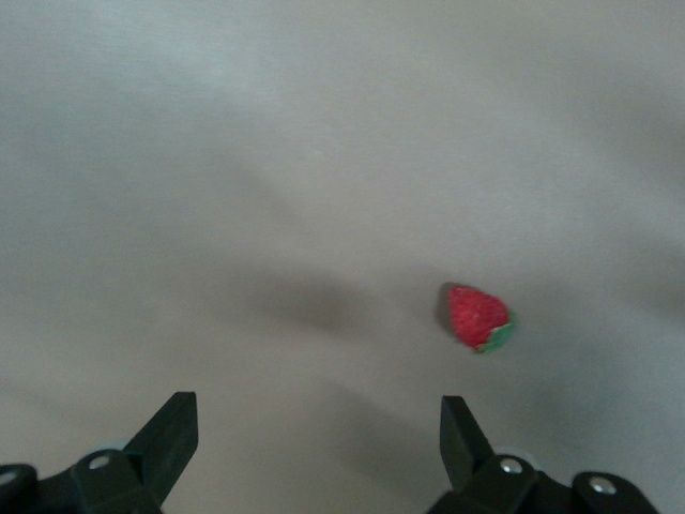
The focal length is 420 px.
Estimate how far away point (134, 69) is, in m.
0.208
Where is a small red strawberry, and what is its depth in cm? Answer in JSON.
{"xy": [482, 320], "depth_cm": 21.3}
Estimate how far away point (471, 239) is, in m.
0.222
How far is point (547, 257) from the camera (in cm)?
22.3
